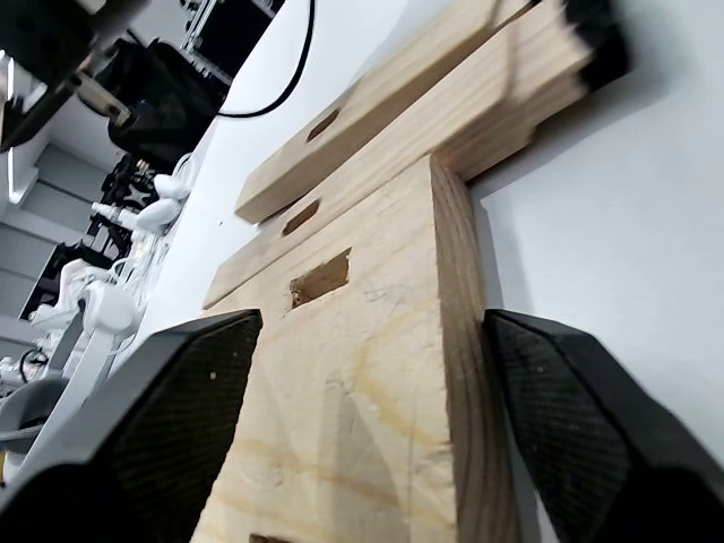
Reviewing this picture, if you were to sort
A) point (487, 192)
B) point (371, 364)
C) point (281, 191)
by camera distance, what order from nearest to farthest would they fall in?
1. point (371, 364)
2. point (487, 192)
3. point (281, 191)

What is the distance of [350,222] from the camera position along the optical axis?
0.139m

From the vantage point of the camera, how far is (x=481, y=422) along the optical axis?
0.082 meters

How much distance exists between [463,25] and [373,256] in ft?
0.363

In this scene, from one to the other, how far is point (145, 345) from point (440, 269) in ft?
0.236

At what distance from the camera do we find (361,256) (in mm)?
122

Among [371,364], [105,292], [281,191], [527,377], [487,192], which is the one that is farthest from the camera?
[105,292]

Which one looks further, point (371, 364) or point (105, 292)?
point (105, 292)

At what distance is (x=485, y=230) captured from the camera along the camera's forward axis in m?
0.117

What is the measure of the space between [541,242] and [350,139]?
0.410 ft

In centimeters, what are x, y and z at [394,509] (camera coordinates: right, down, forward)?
(0.5, 4.7, 7.6)

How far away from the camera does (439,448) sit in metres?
0.074

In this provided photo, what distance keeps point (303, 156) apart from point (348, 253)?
10.8cm

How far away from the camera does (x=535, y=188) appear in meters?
0.109

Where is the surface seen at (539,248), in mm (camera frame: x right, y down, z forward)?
(50, -14, 101)

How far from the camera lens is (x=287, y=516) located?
100mm

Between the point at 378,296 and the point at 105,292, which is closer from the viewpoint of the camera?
the point at 378,296

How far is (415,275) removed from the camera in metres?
0.100

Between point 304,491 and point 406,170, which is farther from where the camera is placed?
point 406,170

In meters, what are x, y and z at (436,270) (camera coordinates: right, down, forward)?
(0.018, -0.007, 0.094)

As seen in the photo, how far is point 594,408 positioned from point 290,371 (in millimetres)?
95

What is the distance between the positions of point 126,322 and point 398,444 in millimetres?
538

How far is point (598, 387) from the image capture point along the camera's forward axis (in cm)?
5.7
